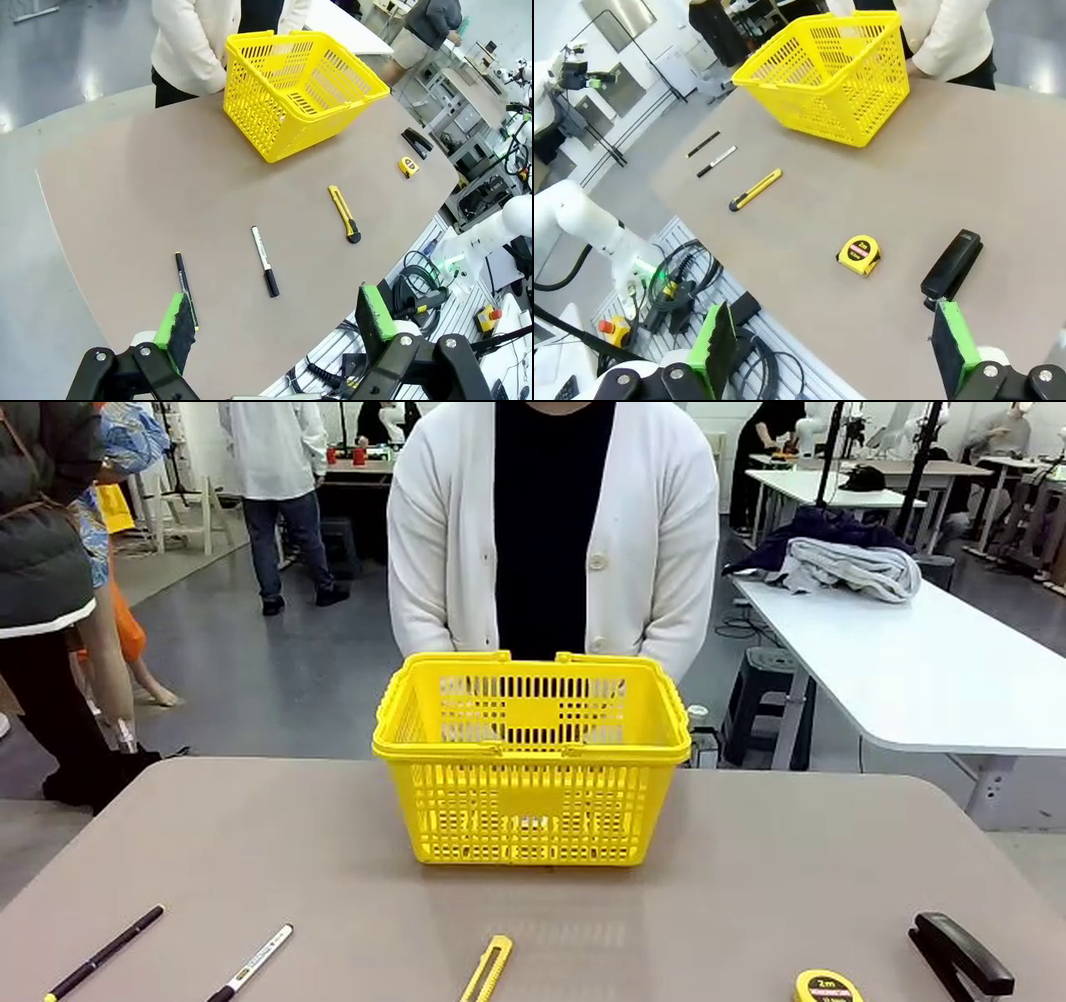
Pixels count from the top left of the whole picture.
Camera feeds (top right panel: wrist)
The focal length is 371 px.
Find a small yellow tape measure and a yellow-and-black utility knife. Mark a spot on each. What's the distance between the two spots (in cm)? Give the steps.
Small yellow tape measure: pixel (859, 254), depth ~ 56.6 cm
Yellow-and-black utility knife: pixel (755, 190), depth ~ 81.3 cm
Difference across the image ~ 23.2 cm
Depth difference = 81.3 - 56.6 = 24.7 cm
Distance = sqrt(difference across the image**2 + depth difference**2) = sqrt(23.2**2 + 24.7**2) = 33.9 cm
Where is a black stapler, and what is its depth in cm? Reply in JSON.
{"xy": [952, 267], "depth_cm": 46.1}
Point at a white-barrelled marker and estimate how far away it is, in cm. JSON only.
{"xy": [716, 161], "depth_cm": 98.4}
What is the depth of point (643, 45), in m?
3.79
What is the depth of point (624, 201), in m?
3.28
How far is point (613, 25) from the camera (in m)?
3.46
